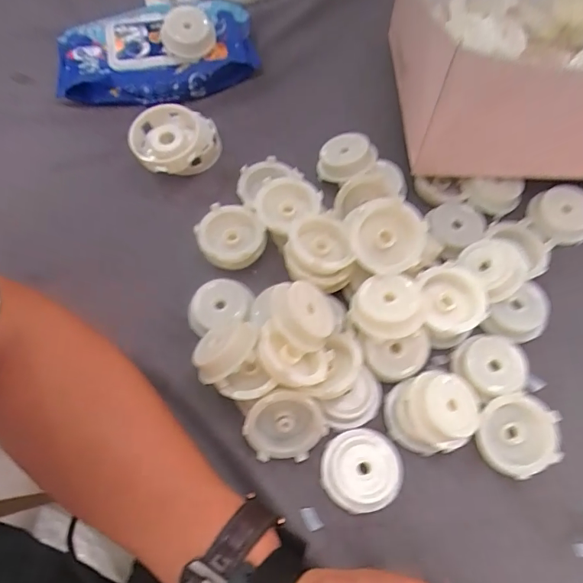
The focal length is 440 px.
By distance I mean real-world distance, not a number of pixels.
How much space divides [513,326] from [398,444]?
0.13 m

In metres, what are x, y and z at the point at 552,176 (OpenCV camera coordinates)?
(0.224, -0.098, 0.382)

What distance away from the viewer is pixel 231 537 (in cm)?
25.3

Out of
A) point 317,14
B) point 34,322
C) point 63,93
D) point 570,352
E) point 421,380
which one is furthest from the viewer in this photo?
point 317,14

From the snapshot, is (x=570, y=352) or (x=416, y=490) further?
(x=570, y=352)

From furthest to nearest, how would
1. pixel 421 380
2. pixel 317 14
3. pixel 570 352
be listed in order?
pixel 317 14 > pixel 570 352 > pixel 421 380

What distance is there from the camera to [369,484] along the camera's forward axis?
0.976 ft

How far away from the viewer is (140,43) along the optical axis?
0.46 metres

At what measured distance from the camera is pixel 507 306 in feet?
1.14

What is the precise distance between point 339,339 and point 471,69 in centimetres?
20.4

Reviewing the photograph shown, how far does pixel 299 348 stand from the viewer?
30.4 centimetres

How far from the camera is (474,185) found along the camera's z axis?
0.39 m

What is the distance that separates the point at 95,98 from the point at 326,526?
459 mm

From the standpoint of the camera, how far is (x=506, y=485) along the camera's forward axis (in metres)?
0.31

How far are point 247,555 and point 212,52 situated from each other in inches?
18.01

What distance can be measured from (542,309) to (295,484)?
23.0 cm

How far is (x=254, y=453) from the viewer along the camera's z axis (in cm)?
31.3

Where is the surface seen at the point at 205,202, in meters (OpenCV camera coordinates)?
(-0.083, -0.085, 0.423)

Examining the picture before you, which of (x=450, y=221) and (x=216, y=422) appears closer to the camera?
(x=216, y=422)

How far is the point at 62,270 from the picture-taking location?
0.39 metres

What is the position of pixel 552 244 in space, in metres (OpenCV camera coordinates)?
(0.223, -0.040, 0.378)

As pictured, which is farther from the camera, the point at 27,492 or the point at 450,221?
the point at 27,492

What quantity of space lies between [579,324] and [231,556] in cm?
31.2
